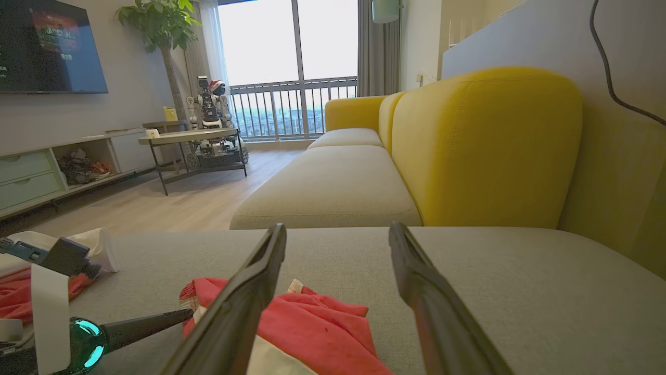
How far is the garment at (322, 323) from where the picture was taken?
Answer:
22.4 cm
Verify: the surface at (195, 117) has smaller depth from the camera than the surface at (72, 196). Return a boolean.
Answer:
false
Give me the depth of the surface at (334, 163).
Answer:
118.1 cm
